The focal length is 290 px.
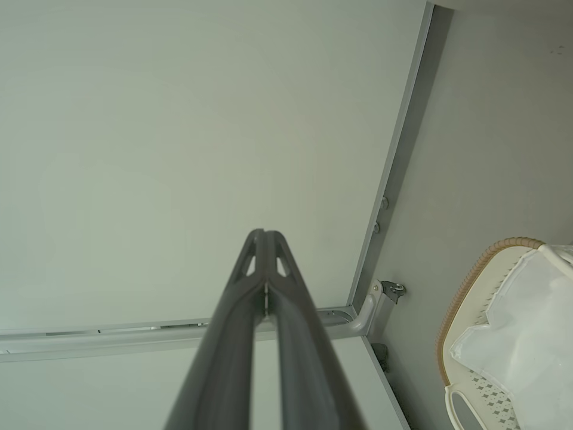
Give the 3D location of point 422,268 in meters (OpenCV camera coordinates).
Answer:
(0.342, 0.135, 0.777)

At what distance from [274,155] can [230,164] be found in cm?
11.0

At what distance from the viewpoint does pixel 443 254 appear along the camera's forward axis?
700 millimetres

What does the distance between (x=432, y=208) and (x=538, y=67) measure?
33.7 cm

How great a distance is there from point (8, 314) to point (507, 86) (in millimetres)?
1371

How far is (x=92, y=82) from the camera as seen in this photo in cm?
55.2

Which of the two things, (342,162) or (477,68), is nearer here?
(477,68)

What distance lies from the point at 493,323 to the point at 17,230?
40.38 inches

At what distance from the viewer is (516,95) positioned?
20.31 inches

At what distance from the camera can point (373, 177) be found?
79.8cm

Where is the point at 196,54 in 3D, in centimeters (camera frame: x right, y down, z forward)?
(-18.2, -32.6, 57.2)

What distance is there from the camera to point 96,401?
2.219 ft

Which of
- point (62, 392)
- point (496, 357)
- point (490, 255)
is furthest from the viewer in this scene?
point (62, 392)

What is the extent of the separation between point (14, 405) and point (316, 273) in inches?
34.66

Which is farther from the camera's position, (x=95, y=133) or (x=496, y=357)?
(x=95, y=133)

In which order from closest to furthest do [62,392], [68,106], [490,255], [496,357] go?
[490,255] < [496,357] < [68,106] < [62,392]

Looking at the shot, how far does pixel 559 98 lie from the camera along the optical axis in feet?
1.473

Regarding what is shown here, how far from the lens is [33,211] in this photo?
64.9cm

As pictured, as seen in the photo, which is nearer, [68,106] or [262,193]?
[68,106]

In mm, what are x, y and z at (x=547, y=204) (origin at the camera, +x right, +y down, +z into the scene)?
(399, -16, 476)

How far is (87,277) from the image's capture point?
0.782 metres

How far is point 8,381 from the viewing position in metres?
0.674

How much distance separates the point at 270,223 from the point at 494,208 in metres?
0.492
